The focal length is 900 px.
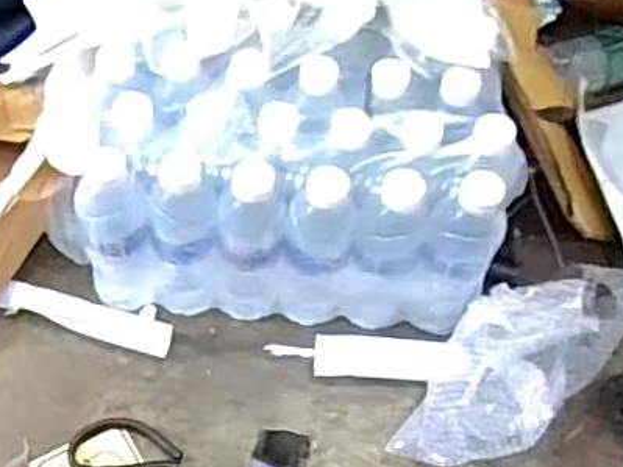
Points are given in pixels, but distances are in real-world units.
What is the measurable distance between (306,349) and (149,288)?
0.550ft

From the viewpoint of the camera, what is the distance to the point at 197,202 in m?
0.777

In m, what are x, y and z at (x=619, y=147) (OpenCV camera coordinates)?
(0.339, -0.093, 1.052)

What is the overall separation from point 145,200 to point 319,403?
0.263m

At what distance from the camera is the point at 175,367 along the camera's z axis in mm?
865

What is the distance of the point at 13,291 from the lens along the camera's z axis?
0.877 m

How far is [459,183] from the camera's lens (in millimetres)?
743

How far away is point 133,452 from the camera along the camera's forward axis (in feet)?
2.672

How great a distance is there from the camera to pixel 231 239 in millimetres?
786

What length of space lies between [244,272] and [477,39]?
290mm

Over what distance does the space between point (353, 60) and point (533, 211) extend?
0.987ft

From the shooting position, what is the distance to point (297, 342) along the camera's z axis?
889mm

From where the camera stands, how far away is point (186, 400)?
84.8 cm

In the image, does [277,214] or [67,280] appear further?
[67,280]

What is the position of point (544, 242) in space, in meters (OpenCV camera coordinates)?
(0.243, 0.012, 0.980)

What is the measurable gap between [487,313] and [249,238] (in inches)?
8.87

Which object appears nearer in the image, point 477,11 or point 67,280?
point 477,11

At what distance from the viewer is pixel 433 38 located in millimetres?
820

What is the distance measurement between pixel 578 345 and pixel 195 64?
1.445ft

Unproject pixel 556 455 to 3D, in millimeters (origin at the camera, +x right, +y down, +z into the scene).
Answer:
(229, 210, 856)
